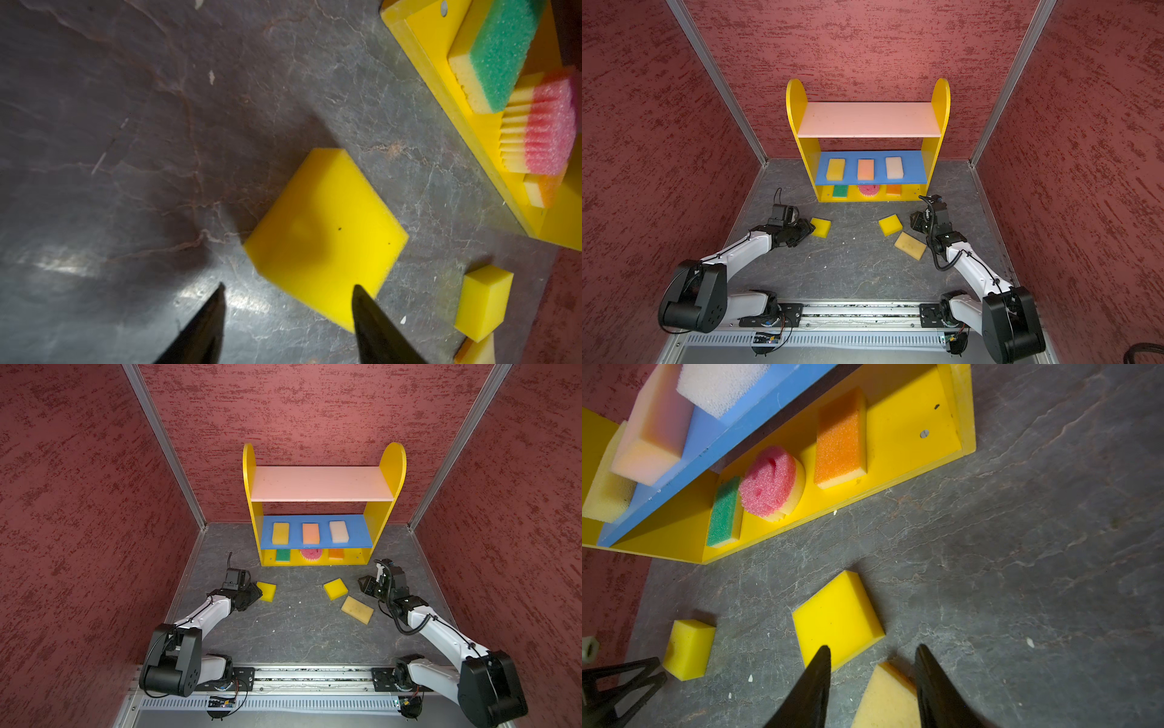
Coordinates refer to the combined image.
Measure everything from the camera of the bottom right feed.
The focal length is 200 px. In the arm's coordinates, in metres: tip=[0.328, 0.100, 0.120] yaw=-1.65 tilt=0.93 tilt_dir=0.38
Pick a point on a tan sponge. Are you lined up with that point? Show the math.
Tan sponge: at (887, 698)
Where the gripper would land if lowered vertically: (930, 637)
Gap right in the picture ≈ -0.034 m
Gap up in the picture ≈ -0.043 m
Picture right, in the arm's axes = (cos(yaw), sin(yaw)) = (cos(-1.65), sin(-1.65)) = (-0.079, -0.997)
Picture up, in the arm's axes = (-sin(yaw), cos(yaw)) = (0.997, -0.079)
Move = gap right × picture right + gap up × picture up = -0.034 × (-0.079, -0.997) + (-0.043) × (0.997, -0.079) = (-0.040, 0.037) m
New position = tip + move = (0.328, 0.100) + (-0.040, 0.037) = (0.288, 0.137) m
Distance to move = √((-0.040)² + 0.037²) = 0.054 m
Lined up (within 0.02 m)? 0.054 ≥ 0.02, so no
